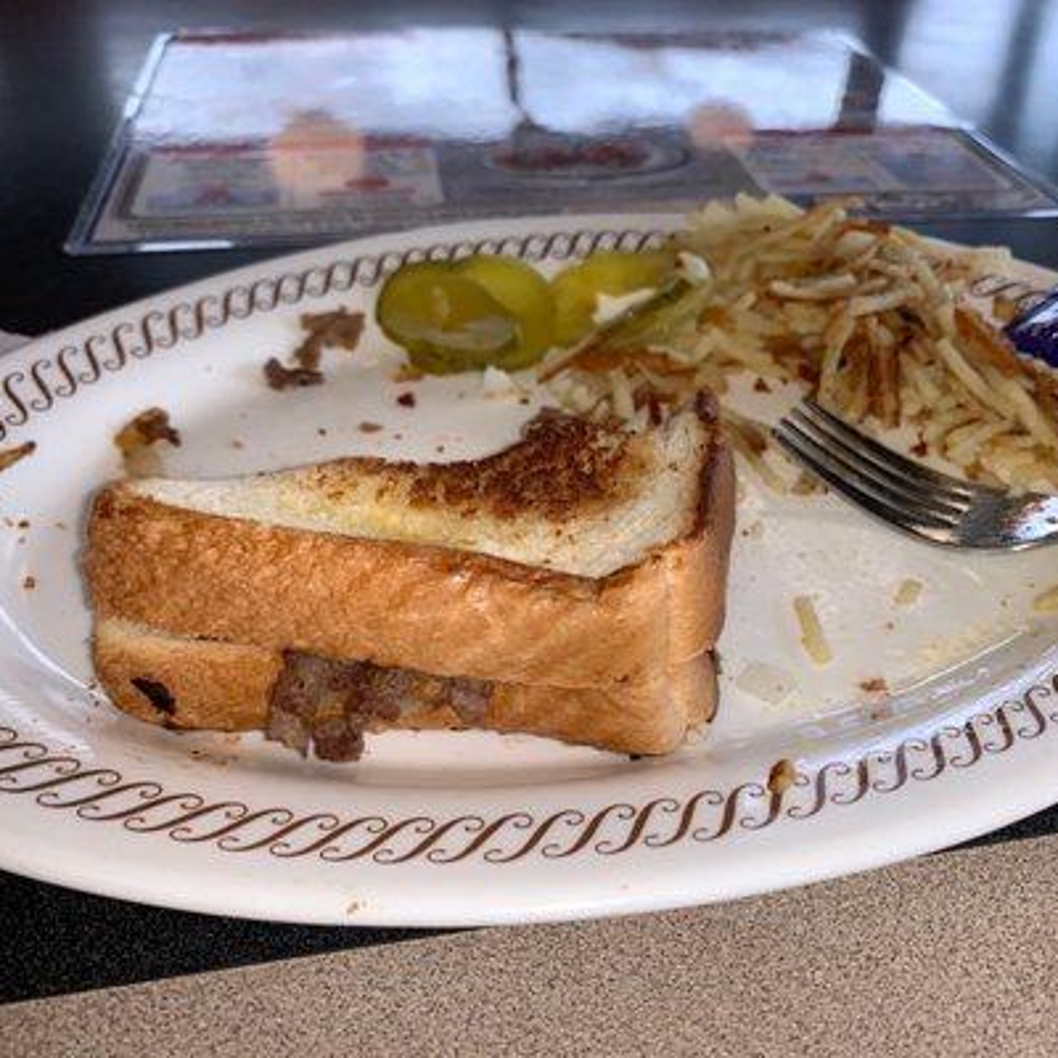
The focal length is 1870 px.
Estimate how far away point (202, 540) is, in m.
0.334
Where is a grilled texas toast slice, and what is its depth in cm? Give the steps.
Position in the image: (445, 554)
Endpoints: (85, 564), (726, 548)
Size in the image = sqrt((726 - 85)^2 + (564 - 548)^2) = 641 px
True size: about 11.5 cm
Distance from the camera = focal length * true size / size in the image = 1870 * 11.5 / 641 = 33.5 cm
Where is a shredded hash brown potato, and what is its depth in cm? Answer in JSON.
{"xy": [879, 361], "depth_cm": 43.7}
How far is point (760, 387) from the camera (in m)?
0.451
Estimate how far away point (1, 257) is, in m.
0.490
